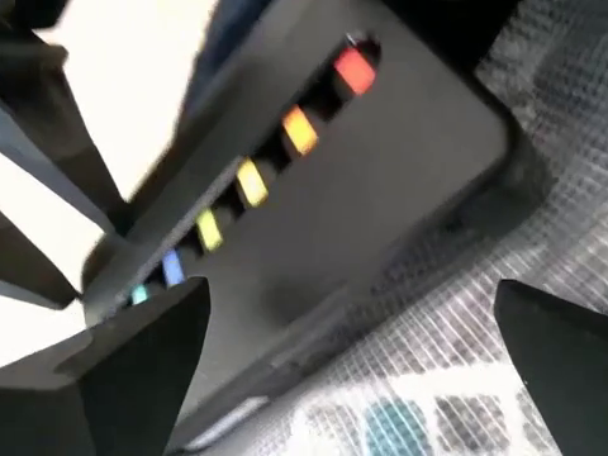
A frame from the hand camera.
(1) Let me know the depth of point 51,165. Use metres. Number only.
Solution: 0.167
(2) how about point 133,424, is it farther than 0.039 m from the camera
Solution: yes
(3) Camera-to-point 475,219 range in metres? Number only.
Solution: 0.116
